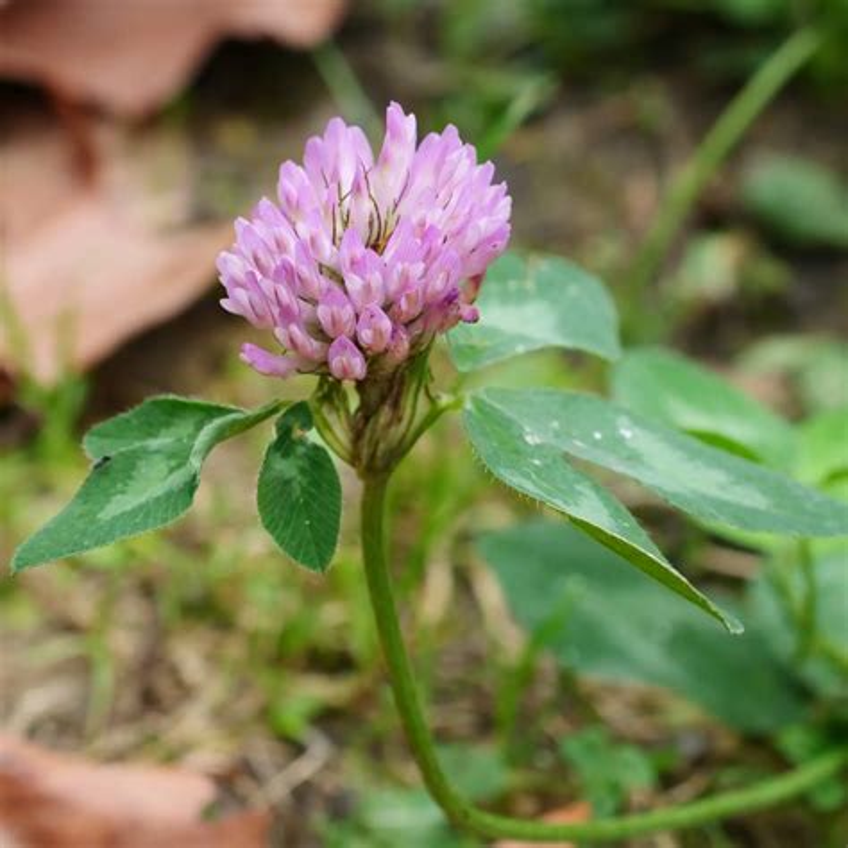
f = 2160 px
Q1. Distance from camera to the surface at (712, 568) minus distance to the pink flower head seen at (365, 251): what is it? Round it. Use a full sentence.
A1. The surface at (712, 568) sits deeper in the scene than the pink flower head seen at (365, 251), by 9 cm.

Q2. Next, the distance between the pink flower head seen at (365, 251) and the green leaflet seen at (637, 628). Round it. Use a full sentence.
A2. In the real scene, the pink flower head seen at (365, 251) and the green leaflet seen at (637, 628) are separated by 8 cm, point to point.

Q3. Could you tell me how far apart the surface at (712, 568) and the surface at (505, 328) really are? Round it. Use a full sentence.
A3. Measured in 3D, the distance from the surface at (712, 568) to the surface at (505, 328) is 7 cm.

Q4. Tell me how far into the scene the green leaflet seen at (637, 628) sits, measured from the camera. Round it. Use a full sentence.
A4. Looking through the camera, the green leaflet seen at (637, 628) is about 24 cm away.

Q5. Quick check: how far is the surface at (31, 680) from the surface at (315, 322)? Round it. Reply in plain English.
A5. Straight-line distance, the surface at (31, 680) to the surface at (315, 322): 9 cm.

